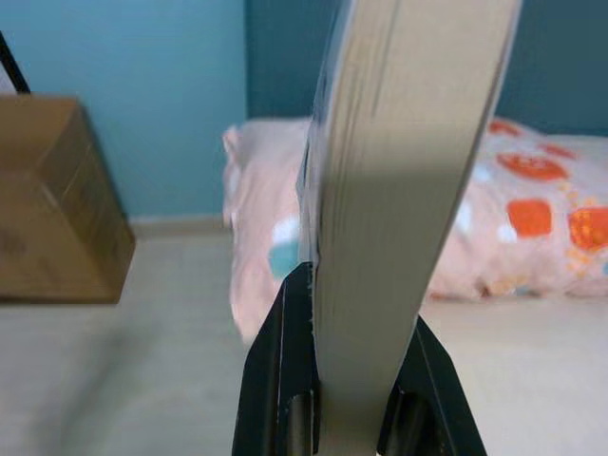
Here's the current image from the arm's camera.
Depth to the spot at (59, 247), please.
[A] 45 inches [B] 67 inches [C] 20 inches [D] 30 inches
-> [D]
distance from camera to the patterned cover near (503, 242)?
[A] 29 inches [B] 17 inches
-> [B]
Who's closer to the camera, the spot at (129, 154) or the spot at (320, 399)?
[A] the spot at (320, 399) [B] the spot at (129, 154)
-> [A]
